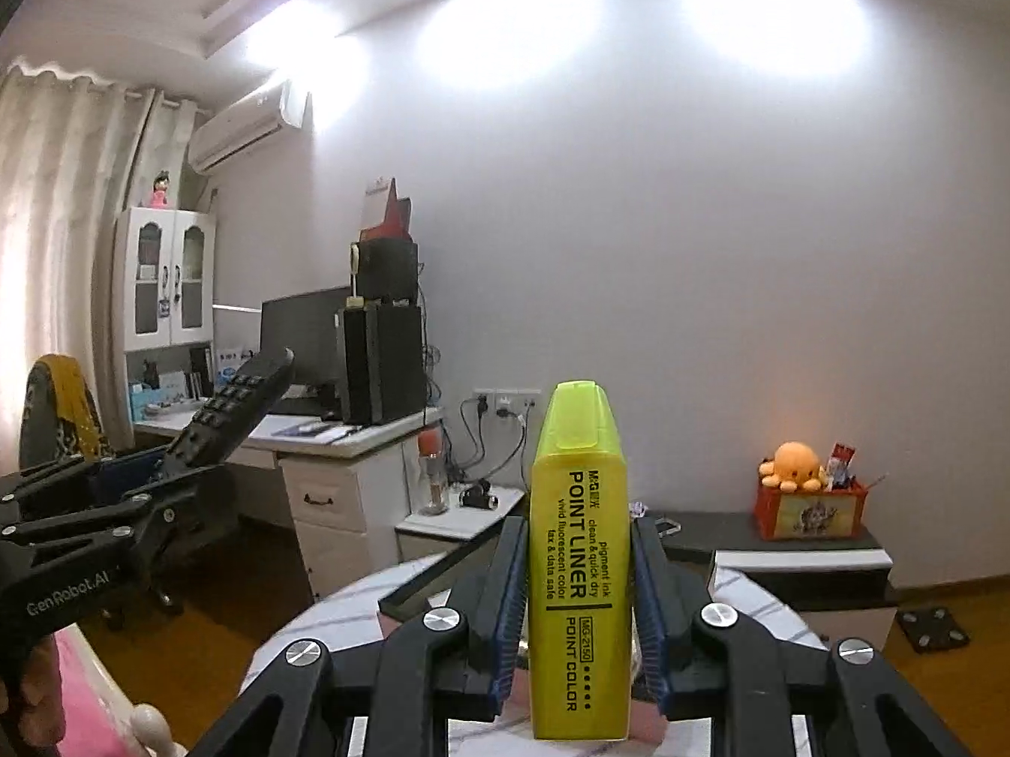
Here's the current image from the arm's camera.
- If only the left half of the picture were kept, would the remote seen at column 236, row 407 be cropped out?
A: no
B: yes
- A
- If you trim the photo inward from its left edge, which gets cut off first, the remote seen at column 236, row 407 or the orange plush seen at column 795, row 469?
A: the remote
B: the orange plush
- A
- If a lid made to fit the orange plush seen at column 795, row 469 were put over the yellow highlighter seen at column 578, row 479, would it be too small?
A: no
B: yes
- A
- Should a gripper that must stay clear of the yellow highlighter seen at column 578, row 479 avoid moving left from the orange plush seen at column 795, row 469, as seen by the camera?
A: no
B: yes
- B
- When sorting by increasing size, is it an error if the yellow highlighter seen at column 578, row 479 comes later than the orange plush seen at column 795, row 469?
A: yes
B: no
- A
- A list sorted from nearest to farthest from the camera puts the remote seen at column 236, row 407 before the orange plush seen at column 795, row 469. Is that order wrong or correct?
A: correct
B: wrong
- A
